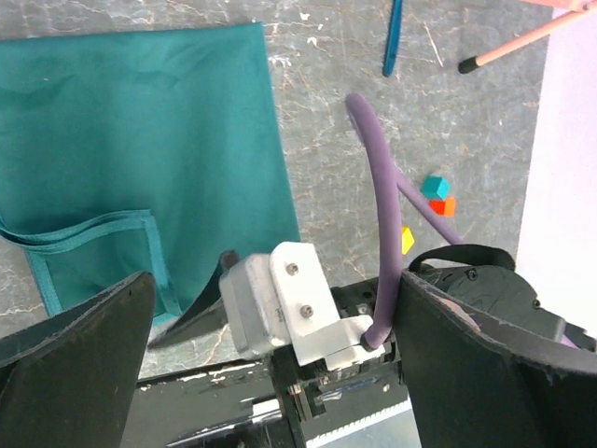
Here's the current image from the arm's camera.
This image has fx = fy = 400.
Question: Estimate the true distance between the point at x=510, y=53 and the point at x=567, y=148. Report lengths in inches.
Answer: They're about 8.8 in apart.

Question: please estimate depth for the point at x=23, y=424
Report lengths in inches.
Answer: The point at x=23, y=424 sits about 2.6 in away.

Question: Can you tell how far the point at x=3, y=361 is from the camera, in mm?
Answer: Close to 65 mm.

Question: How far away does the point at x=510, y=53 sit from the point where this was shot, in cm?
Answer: 69.9 cm or so.

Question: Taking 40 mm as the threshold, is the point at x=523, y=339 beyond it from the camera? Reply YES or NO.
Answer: YES

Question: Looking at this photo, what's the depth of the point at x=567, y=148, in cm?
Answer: It's 78.1 cm away.

